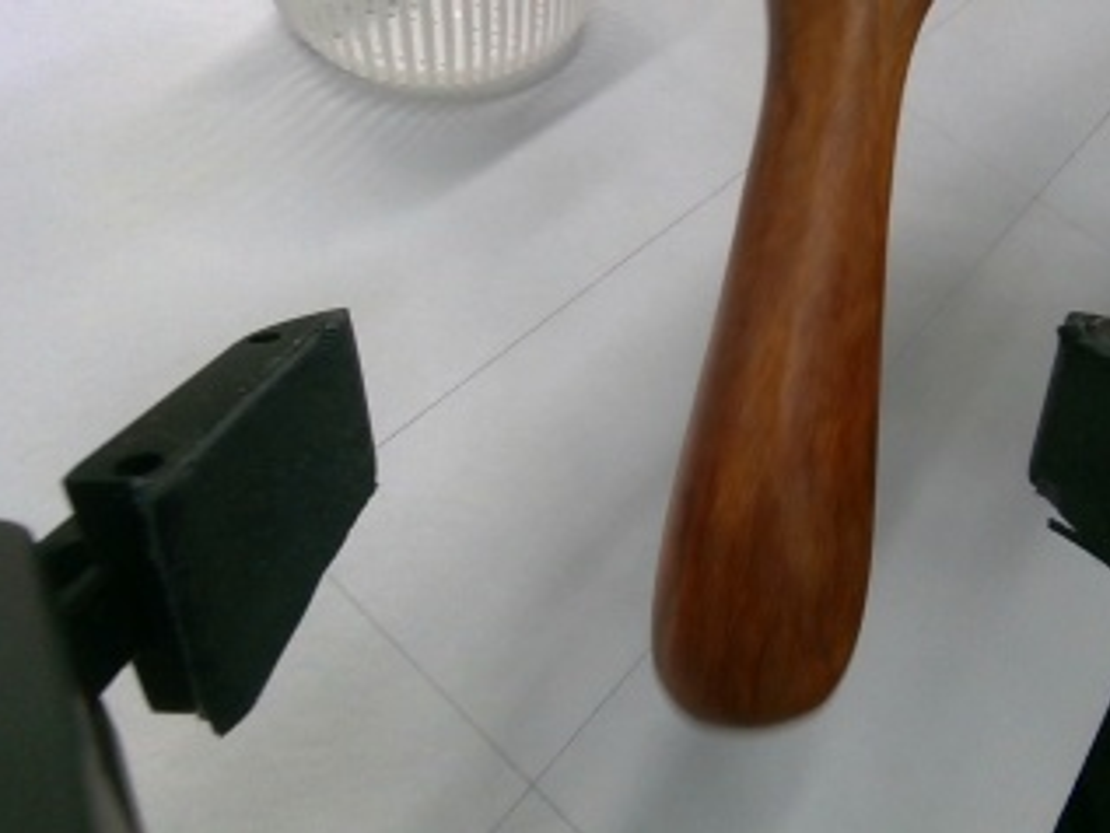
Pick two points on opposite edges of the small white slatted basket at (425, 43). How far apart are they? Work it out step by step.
Physical size ≈ 9.5 cm
Opposite edges: (309, 45), (569, 45)
Size in pixels = 569 − 309 = 260 px
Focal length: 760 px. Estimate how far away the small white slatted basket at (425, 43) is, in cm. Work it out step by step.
Distance = focal length × physical size / size in pixels = 760 × 9.5 / 260 = 27.8 cm
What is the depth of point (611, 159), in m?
0.285
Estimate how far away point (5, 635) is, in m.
0.056
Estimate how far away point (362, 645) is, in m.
0.186
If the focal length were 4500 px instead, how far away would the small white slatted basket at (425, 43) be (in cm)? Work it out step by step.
Distance = focal length × physical size / size in pixels = 4500 × 9.5 / 260 = 164.4 cm
